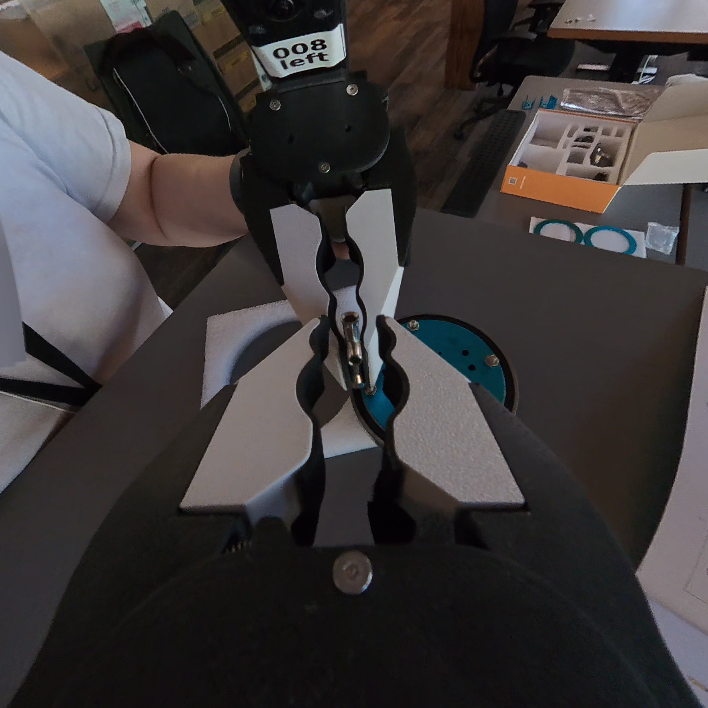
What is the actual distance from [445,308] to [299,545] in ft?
0.58

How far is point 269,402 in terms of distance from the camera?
0.09 metres

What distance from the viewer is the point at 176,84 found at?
1554mm

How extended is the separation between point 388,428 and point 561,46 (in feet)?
9.25

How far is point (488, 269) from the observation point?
0.25 metres

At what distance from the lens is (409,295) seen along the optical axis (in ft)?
0.81

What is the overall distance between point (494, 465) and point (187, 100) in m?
2.17

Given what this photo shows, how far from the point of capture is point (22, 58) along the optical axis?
166.7 centimetres

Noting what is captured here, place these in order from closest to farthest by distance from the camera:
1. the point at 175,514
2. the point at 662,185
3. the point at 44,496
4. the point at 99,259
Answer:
the point at 175,514 → the point at 44,496 → the point at 99,259 → the point at 662,185

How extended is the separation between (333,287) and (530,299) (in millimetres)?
149

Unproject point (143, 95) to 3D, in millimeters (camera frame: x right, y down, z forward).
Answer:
(-988, -1216, 1502)

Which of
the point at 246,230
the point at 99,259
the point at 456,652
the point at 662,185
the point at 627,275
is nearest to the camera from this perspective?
the point at 456,652

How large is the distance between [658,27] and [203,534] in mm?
2212

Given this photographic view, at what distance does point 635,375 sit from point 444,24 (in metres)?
4.98

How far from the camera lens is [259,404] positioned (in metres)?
0.09

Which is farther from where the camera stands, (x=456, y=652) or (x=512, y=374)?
(x=512, y=374)

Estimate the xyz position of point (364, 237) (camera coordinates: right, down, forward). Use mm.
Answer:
(5, -60, 162)

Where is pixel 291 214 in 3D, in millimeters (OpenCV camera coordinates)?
(-32, -72, 165)

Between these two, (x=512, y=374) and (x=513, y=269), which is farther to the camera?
(x=513, y=269)

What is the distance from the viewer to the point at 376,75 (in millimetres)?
2947

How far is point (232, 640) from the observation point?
1.75 inches

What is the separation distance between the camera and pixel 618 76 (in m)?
1.50

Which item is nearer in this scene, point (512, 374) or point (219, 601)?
point (219, 601)
